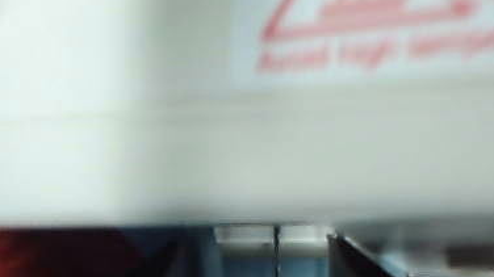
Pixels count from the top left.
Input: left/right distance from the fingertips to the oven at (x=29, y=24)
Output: Left 31 millimetres.
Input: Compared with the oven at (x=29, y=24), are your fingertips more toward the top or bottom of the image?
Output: Bottom.
